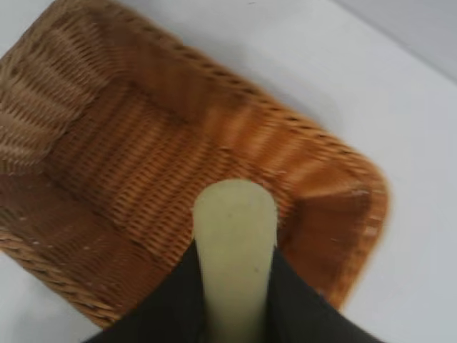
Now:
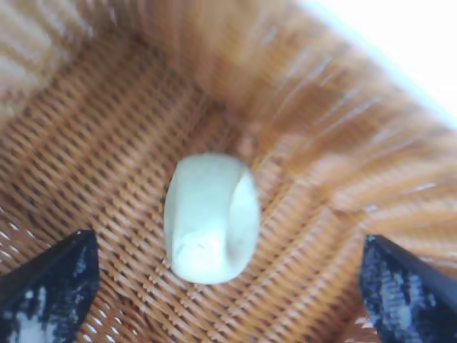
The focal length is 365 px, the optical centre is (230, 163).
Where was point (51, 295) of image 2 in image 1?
on the gripper
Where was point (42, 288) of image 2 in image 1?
on the gripper
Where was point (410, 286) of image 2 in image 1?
on the gripper
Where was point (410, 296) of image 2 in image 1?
on the gripper
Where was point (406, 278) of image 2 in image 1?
on the gripper
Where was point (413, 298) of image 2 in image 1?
on the gripper
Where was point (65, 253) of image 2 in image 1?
on the gripper
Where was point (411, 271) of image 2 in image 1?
on the gripper
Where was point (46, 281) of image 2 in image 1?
on the gripper
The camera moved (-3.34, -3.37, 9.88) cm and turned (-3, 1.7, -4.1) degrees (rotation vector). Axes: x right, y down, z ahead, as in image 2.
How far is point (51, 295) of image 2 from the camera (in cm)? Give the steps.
Same point in image 1: it moves with the camera, so can't triangulate
Estimated depth ≈ 9.2 cm
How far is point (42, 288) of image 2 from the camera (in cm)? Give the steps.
Same point in image 1: it moves with the camera, so can't triangulate
Estimated depth ≈ 8.8 cm
